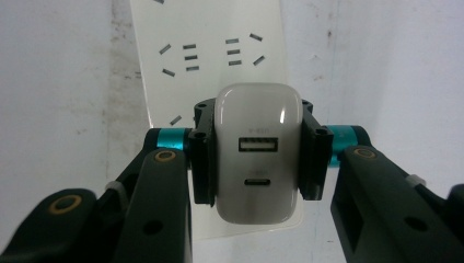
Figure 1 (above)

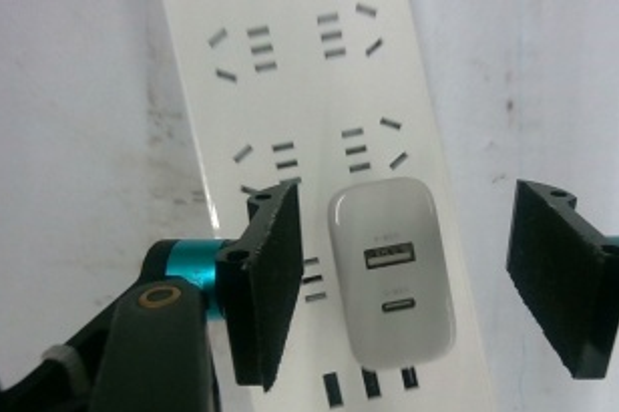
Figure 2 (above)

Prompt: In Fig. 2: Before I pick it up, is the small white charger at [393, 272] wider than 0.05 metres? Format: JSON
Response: {"answer": false}

